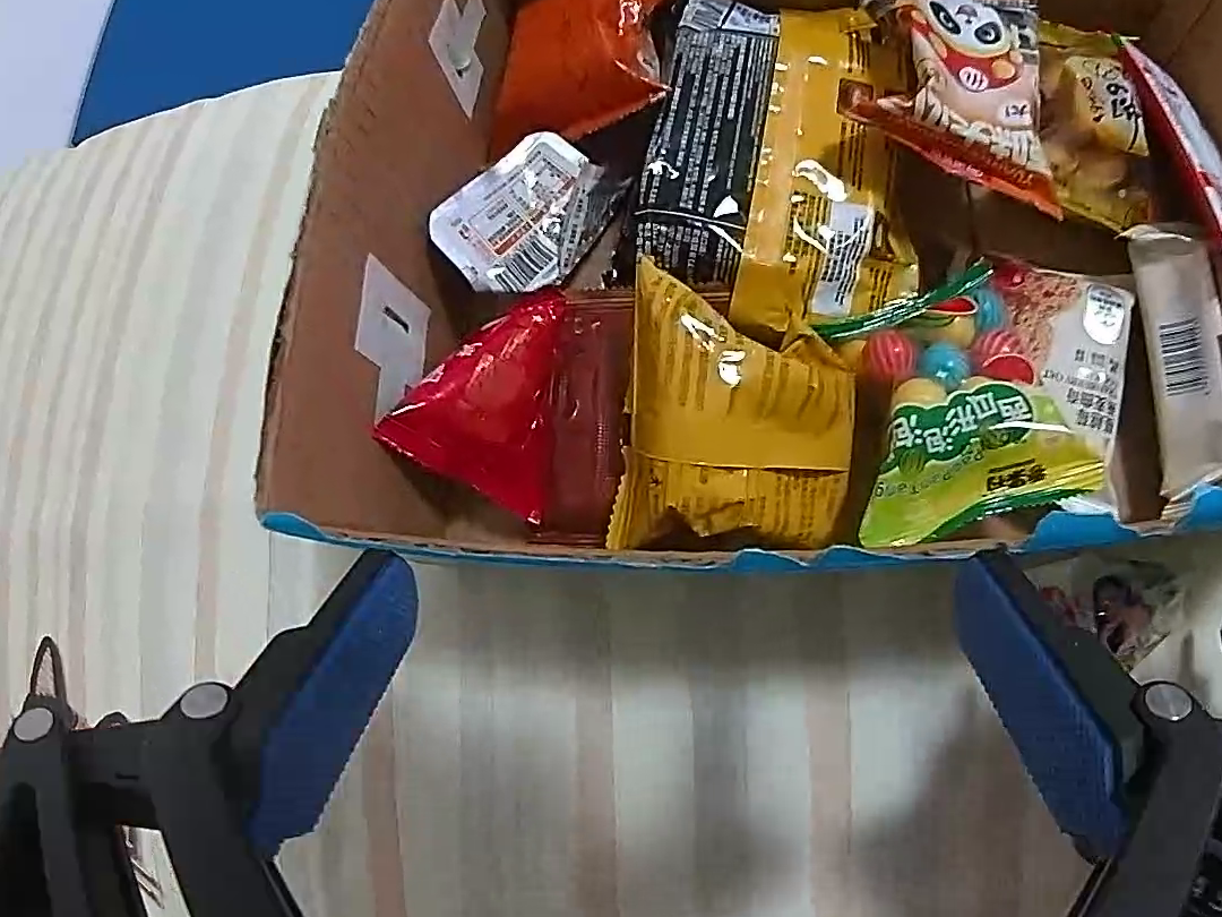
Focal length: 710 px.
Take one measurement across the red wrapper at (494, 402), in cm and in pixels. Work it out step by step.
Real size ≈ 6.3 cm
Edge pixels: (454, 479), (553, 291)
Size in pixels = sqrt((553 - 454)^2 + (479 - 291)^2) = 212 px
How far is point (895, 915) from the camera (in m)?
0.17
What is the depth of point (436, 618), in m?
0.21
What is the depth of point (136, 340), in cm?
26.3
